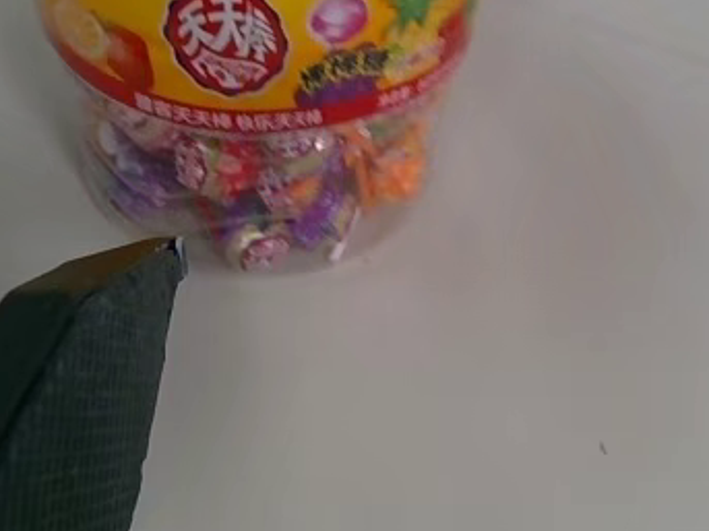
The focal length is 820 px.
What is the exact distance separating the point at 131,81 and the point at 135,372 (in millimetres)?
141

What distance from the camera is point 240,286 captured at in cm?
28.6

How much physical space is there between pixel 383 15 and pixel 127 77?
0.068 metres

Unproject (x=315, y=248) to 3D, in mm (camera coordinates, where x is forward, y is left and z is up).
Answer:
(279, 13, 6)

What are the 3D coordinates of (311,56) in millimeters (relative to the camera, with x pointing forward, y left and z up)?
(202, 11, 52)

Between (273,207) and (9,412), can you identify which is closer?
(9,412)

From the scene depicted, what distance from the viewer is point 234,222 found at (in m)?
0.262

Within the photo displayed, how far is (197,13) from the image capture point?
0.620 feet

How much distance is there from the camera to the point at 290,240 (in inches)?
10.72

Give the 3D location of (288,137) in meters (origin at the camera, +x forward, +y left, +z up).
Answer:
(0.226, 0.018, 0.036)

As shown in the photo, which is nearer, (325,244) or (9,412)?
(9,412)

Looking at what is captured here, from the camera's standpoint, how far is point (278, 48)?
0.198m

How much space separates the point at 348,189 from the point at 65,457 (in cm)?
19.7

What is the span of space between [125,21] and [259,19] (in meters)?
0.033

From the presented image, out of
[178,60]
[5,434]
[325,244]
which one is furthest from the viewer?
[325,244]

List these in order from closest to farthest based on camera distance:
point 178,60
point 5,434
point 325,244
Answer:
point 5,434 < point 178,60 < point 325,244

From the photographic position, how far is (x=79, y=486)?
2.92 inches

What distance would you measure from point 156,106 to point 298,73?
0.039m

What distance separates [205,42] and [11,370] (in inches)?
5.57

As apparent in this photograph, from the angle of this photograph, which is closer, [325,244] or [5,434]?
[5,434]

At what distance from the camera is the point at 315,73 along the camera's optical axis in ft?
0.680

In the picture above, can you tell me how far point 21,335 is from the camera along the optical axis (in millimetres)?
72

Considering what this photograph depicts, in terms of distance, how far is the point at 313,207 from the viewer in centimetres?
26.3
